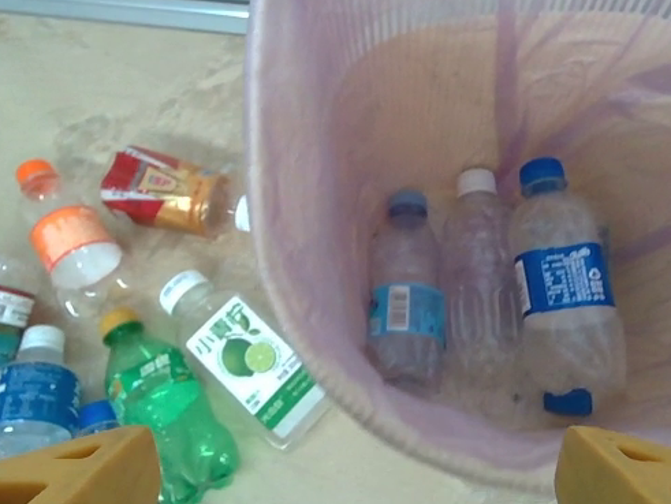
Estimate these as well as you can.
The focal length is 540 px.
Report the depth value at the bin located at (278, 247). A rough figure will do.
Answer:
149mm
Find out if pixel (302, 448) is farther than 290mm from the camera
Return a boolean.
Answer:
True
Can you tell if pixel (84, 284) is closer to the camera than pixel (535, 454)? Return a boolean.
Answer:
False
